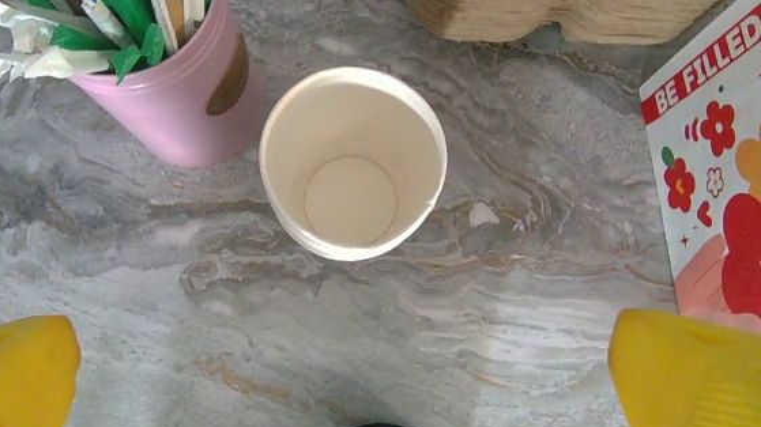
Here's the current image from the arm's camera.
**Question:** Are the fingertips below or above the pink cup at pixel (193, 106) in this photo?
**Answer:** below

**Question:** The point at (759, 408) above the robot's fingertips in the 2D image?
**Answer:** no

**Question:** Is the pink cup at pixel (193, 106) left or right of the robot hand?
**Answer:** left

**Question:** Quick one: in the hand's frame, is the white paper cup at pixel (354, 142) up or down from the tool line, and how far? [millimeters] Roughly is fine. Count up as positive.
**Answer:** -73

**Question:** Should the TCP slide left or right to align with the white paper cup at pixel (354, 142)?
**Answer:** right

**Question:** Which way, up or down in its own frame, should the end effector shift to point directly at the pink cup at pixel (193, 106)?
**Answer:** down

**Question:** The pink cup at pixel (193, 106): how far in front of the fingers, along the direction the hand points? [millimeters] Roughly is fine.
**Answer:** 232

